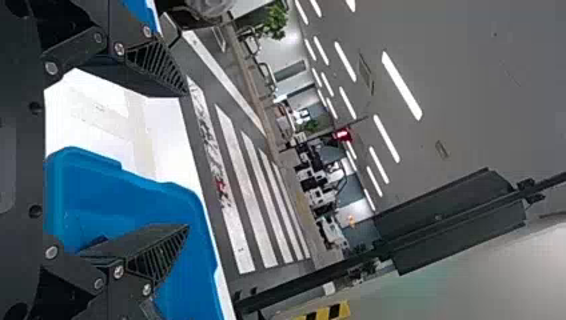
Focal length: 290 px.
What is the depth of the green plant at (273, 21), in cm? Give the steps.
Physical span ≈ 56.2 cm
Opposite edges: (265, 19), (285, 24)
Apparent span = √((285 − 265)² + (24 − 19)²) = 21 px
Depth = focal length × physical span / apparent span = 290 × 56.2 / 21 = 776.1 cm
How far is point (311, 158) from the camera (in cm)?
889.8
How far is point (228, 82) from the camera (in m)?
5.611
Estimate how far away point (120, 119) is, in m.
0.473
